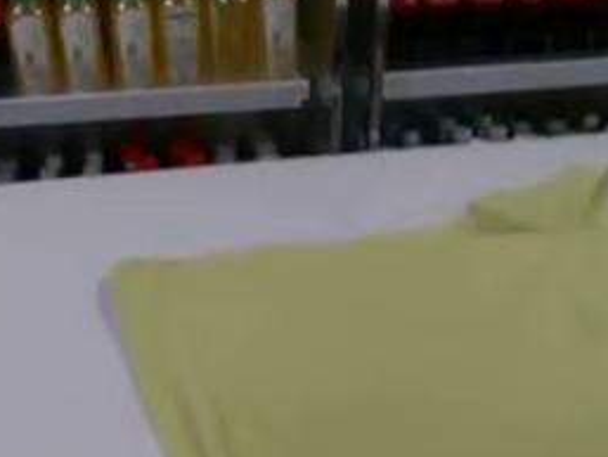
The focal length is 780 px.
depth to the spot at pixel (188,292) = 0.500 meters.
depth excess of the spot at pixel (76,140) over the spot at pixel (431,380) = 0.888 meters.
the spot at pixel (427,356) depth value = 0.443 meters.
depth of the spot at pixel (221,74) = 1.200 meters.
